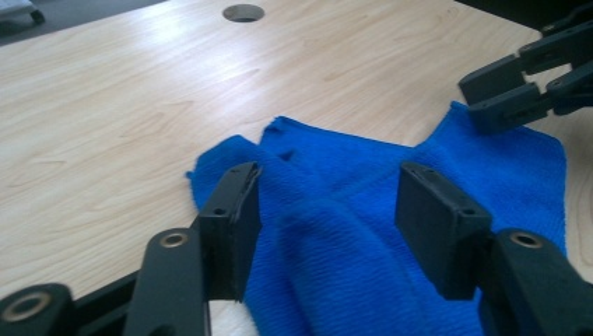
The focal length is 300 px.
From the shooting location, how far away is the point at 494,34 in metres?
0.36

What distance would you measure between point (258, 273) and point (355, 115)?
0.502 ft

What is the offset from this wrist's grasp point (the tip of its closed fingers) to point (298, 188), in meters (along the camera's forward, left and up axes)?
(0.070, 0.009, -0.006)

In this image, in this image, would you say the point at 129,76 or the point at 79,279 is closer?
the point at 79,279

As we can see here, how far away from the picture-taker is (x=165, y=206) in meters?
0.19

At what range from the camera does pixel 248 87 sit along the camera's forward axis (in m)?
0.27

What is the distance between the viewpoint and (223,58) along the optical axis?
0.968 ft

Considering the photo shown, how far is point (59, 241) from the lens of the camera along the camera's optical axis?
169mm

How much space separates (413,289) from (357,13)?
1.135 ft

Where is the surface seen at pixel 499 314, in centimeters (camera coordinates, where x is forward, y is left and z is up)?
(6.4, -4.3, -3.1)

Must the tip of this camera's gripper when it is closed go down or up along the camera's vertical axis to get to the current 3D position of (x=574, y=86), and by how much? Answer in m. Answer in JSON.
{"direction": "up", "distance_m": 0.055}

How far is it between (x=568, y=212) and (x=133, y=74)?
353 millimetres

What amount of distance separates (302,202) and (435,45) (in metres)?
0.27

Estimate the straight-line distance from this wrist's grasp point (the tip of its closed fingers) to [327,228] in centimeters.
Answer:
4.9

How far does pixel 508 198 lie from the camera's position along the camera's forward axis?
19.8cm

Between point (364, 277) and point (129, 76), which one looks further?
point (129, 76)

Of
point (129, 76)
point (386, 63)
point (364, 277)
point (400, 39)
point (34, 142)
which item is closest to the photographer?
point (364, 277)

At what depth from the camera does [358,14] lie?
0.37m

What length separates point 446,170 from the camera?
0.673 feet

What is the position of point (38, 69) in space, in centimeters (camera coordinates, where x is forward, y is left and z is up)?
(26.9, 23.0, 8.8)

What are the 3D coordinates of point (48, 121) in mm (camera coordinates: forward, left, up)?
(228, 188, 35)

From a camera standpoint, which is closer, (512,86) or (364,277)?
(364,277)

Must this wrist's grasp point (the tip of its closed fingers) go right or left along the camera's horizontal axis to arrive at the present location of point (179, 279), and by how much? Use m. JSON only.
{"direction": "left", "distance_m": 0.032}

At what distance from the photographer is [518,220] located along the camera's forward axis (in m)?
0.19

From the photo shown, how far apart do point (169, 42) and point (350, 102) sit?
0.20 m

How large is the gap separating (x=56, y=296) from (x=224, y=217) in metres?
0.03

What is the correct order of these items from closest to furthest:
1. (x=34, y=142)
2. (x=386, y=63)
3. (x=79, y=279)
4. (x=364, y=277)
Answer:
(x=364, y=277) → (x=79, y=279) → (x=34, y=142) → (x=386, y=63)
